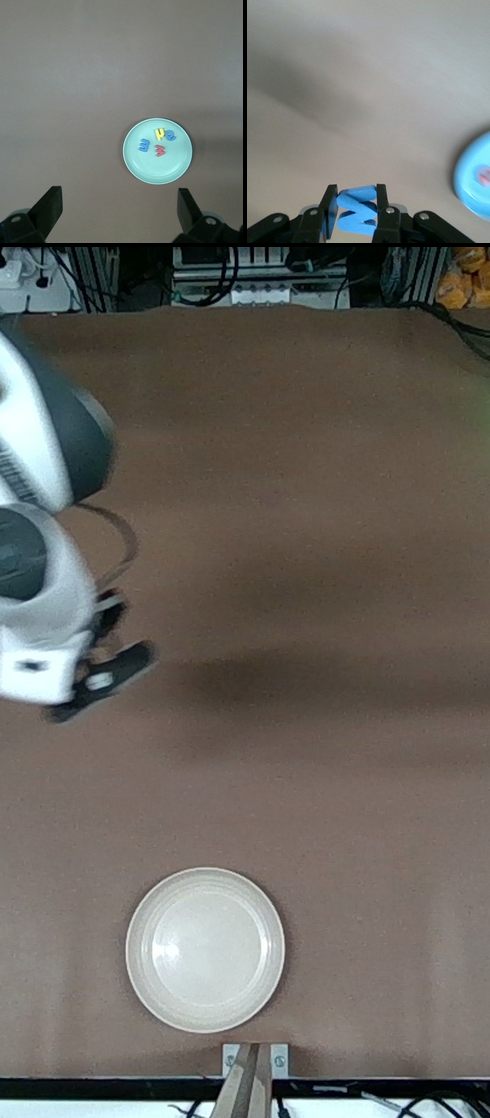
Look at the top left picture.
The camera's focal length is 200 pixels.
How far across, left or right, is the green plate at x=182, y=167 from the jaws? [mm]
right by 154 mm
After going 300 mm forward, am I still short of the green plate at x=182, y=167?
yes
